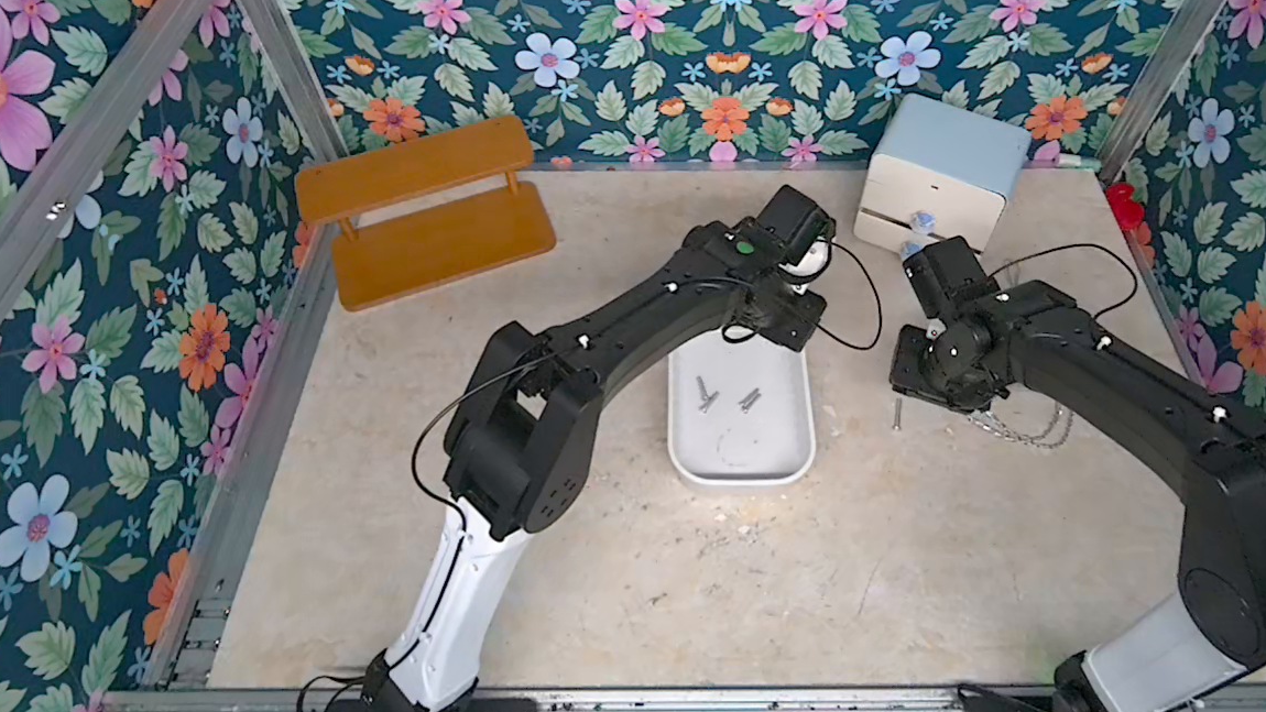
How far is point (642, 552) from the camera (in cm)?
86.7
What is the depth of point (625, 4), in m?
1.054
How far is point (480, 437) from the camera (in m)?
0.571
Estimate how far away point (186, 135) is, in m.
0.919
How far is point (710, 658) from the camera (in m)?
0.802
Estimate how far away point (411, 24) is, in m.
1.076
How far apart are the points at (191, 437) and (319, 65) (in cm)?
51.4
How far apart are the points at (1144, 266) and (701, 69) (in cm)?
69.8
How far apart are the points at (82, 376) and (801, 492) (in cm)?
73.5
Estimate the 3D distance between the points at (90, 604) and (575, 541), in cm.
46.2
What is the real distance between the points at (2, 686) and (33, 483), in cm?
16.2
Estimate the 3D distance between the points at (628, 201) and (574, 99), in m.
0.168
